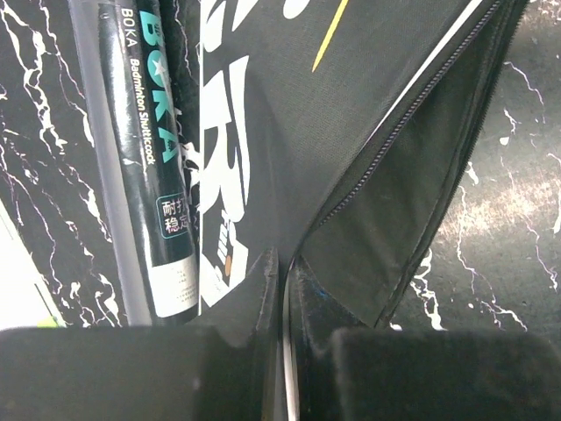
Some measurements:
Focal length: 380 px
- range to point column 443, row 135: 28.6 centimetres
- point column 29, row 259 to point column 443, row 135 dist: 44.5 centimetres
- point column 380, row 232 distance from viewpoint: 31.0 centimetres
